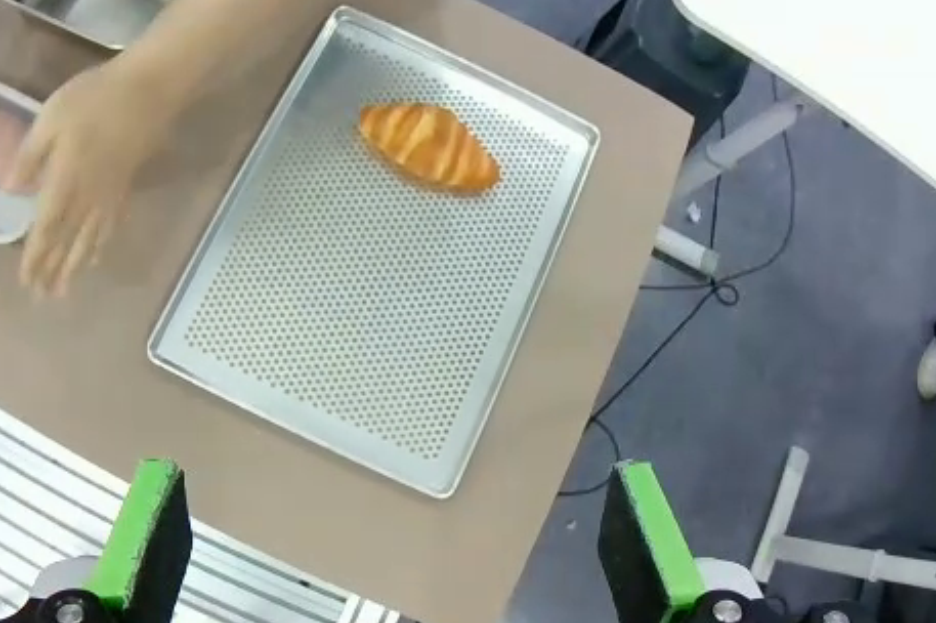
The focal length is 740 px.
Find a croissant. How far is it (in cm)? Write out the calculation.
Pixel: (422, 140)
Edge pixels: (376, 104), (489, 186)
Size in the image = √((489 - 376)² + (186 - 104)²) = 140 px
Real size ≈ 13.2 cm
Depth = focal length · real size / size in the image = 740 · 13.2 / 140 = 69.8 cm
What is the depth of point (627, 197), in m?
0.745
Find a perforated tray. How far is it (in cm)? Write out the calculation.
Pixel: (349, 304)
Edge pixels: (294, 430), (472, 66)
Size in the image = √((472 - 294)² + (430 - 66)²) = 405 px
Real size ≈ 40.4 cm
Depth = focal length · real size / size in the image = 740 · 40.4 / 405 = 73.8 cm
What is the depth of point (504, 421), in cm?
68.2
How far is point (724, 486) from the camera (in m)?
1.613
